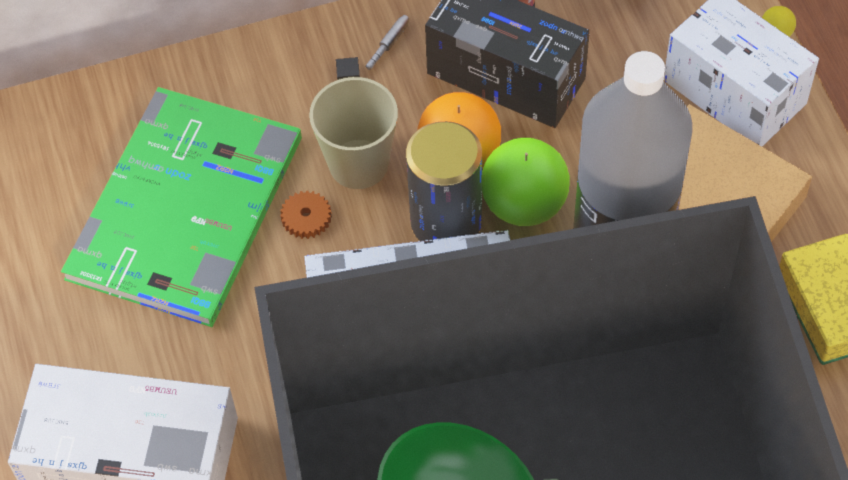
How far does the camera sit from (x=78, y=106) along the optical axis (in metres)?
1.79

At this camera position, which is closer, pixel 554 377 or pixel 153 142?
pixel 554 377

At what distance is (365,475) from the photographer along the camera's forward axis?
1.58 metres

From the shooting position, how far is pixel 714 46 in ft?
5.62

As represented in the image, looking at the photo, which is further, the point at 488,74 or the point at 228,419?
the point at 488,74

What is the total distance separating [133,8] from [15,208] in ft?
0.85

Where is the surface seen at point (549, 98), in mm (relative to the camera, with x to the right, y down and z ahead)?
(117, -132, 1724)

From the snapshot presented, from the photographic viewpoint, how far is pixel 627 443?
1592 millimetres

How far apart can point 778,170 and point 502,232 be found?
0.26 meters

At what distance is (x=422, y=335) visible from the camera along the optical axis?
5.043 ft

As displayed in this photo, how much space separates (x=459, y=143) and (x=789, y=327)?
0.35m

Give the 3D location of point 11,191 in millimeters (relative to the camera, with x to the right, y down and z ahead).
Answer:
(-388, -46, 1741)

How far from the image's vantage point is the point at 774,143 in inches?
68.76

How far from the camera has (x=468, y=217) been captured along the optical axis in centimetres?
165.4

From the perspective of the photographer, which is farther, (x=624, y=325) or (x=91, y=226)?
(x=91, y=226)

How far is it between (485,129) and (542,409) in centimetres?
26.4

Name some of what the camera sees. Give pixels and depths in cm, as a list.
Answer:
- cup (355,125): 174.0 cm
- ball (781,19): 178.0 cm

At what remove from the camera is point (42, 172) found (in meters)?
1.75
